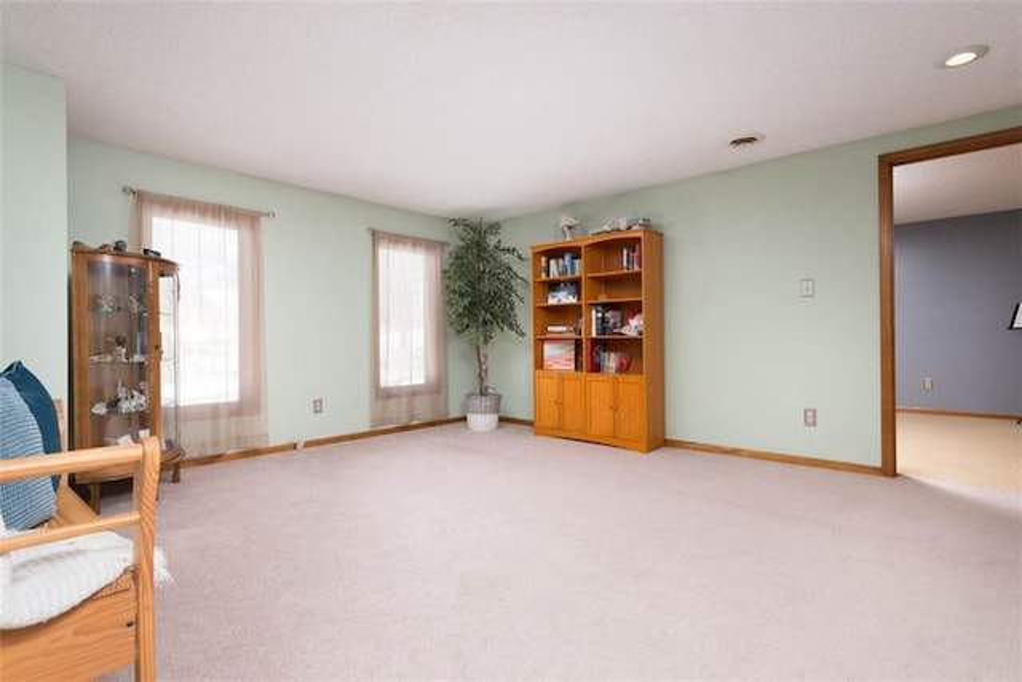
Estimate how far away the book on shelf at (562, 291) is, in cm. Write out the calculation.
Edge pixels: (546, 294), (578, 294)
Physical size ≈ 32.6 cm
Apparent size = 578 − 546 = 32 px
Focal length ≈ 500 px
Depth = focal length × physical size ÷ apparent size = 500 × 32.6 ÷ 32 = 509.4 cm
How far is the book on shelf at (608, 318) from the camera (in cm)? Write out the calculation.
Edge pixels: (591, 320), (622, 320)
Physical size ≈ 29.3 cm
Apparent size = 622 − 591 = 31 px
Depth = focal length × physical size ÷ apparent size = 500 × 29.3 ÷ 31 = 472.6 cm
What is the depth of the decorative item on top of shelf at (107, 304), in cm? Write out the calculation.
Edge pixels: (94, 303), (123, 303)
Physical size ≈ 18.8 cm
Apparent size = 123 − 94 = 29 px
Depth = focal length × physical size ÷ apparent size = 500 × 18.8 ÷ 29 = 324.1 cm
